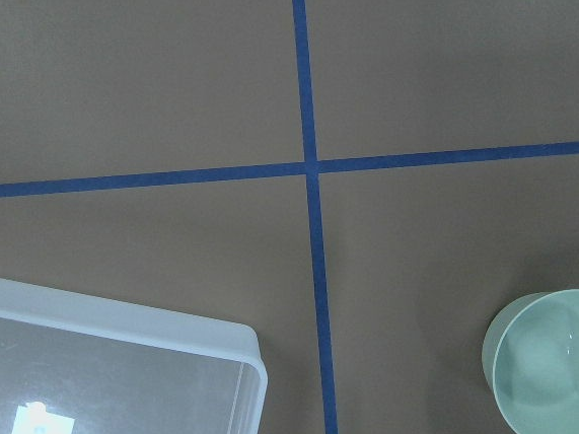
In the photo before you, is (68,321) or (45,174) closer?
(68,321)

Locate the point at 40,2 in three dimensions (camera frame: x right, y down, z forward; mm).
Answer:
(-193, -166, 363)

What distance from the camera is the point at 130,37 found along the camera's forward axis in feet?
1.199

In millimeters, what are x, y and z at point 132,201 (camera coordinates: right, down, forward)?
(-122, -12, 368)

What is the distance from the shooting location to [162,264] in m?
0.370

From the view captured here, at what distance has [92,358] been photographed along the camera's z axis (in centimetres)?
36.8

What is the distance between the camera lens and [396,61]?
372 mm

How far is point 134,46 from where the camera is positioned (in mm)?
366

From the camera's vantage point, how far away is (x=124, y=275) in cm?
36.9

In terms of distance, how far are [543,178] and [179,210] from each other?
29.0 centimetres

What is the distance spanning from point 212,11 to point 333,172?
15.7 centimetres

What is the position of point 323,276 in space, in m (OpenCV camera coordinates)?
(0.027, 0.047, 0.374)

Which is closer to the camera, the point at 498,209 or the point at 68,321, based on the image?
the point at 68,321

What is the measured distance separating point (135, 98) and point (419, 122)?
22.4cm

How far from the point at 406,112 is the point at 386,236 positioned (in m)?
0.100

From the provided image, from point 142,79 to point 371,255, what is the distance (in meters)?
0.226

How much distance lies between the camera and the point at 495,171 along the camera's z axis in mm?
376

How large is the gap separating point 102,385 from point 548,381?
352 millimetres

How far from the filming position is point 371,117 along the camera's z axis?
372 millimetres

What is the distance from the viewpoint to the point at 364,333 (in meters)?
0.376

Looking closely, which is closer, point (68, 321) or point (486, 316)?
point (68, 321)
